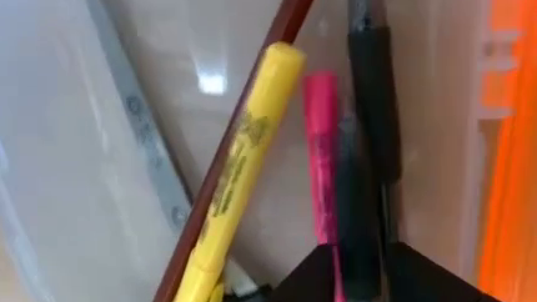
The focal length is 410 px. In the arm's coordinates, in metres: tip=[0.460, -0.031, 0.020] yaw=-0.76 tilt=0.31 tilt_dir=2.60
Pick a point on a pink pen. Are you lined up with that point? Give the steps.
Pink pen: pixel (320, 144)
Spot straight below the gripper: (357, 255)
Offset right in the picture: about -0.011 m
Offset up in the picture: about 0.030 m
Picture right, in the arm's axes = (cos(yaw), sin(yaw)) = (cos(-0.76), sin(-0.76)) = (0.725, -0.689)
Picture up, in the arm's axes = (-sin(yaw), cos(yaw)) = (0.689, 0.725)
Move = offset right * picture right + offset up * picture up = -0.011 * (0.725, -0.689) + 0.030 * (0.689, 0.725) = (0.013, 0.029) m
Target = tip + move = (0.460, -0.031) + (0.013, 0.029) = (0.473, -0.002) m
Length of the move = sqrt(0.013^2 + 0.029^2) = 0.032 m
Lined up (within 0.02 m)? 0.032 >= 0.02, so no
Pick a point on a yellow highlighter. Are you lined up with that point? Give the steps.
Yellow highlighter: pixel (234, 187)
Spot straight below the gripper: (357, 255)
Offset right in the picture: about -0.031 m
Offset up in the picture: about 0.018 m
Picture right, in the arm's axes = (cos(yaw), sin(yaw)) = (cos(-0.76), sin(-0.76)) = (0.725, -0.689)
Picture up, in the arm's axes = (-sin(yaw), cos(yaw)) = (0.689, 0.725)
Move = offset right * picture right + offset up * picture up = -0.031 * (0.725, -0.689) + 0.018 * (0.689, 0.725) = (-0.010, 0.034) m
Target = tip + move = (0.460, -0.031) + (-0.010, 0.034) = (0.450, 0.003) m
Length of the move = sqrt((-0.010)^2 + 0.034^2) = 0.035 m
Lined up (within 0.02 m)? 0.035 >= 0.02, so no
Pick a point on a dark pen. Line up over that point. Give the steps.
Dark pen: pixel (357, 211)
Spot straight below the gripper: (357, 255)
Offset right in the picture: about 0.001 m
Offset up in the picture: about 0.016 m
Picture right, in the arm's axes = (cos(yaw), sin(yaw)) = (cos(-0.76), sin(-0.76)) = (0.725, -0.689)
Picture up, in the arm's axes = (-sin(yaw), cos(yaw)) = (0.689, 0.725)
Move = offset right * picture right + offset up * picture up = 0.001 * (0.725, -0.689) + 0.016 * (0.689, 0.725) = (0.012, 0.011) m
Target = tip + move = (0.460, -0.031) + (0.012, 0.011) = (0.472, -0.020) m
Length of the move = sqrt(0.012^2 + 0.011^2) = 0.016 m
Already lined up (within 0.02 m)? 0.016 < 0.02, so yes
